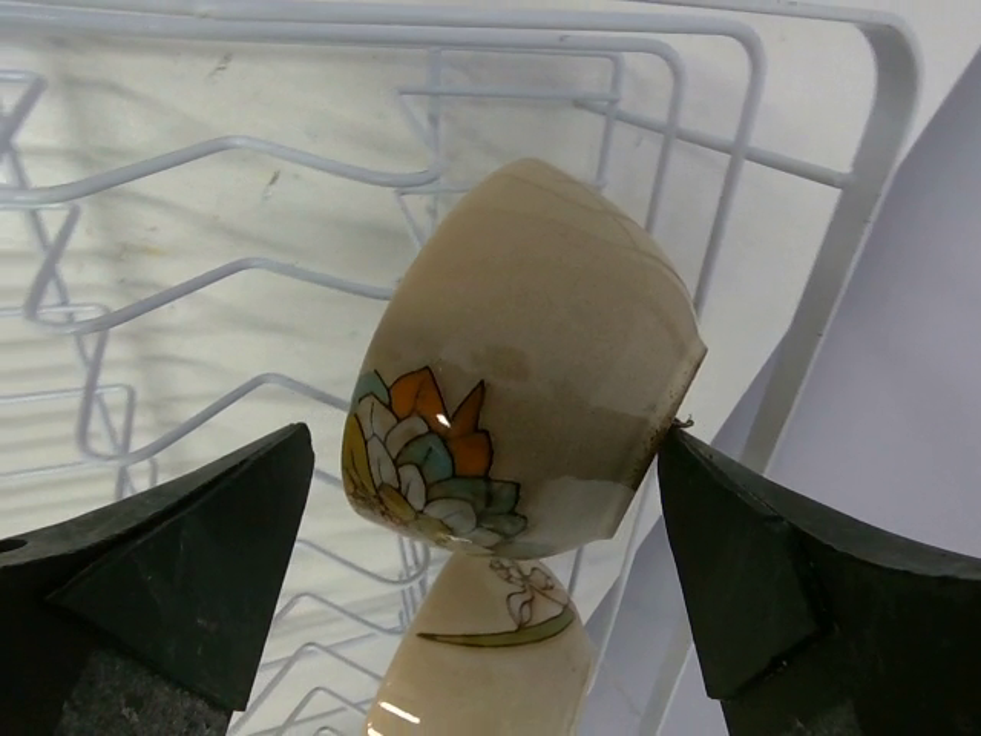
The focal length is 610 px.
**Question:** Is the flowered bowl @ x=537, y=351 at a distance of less than 2.2 in from the tips of the gripper fingers?
[a] No
[b] Yes
**Answer:** b

**Question:** How far does the hand have to reach forward to get level with the dish rack @ x=607, y=42?
[a] 10 in
[b] 17 in
[c] 5 in
**Answer:** c

**Question:** gripper to the dish rack @ x=607, y=42: go left or go right?
[a] right
[b] left
**Answer:** a

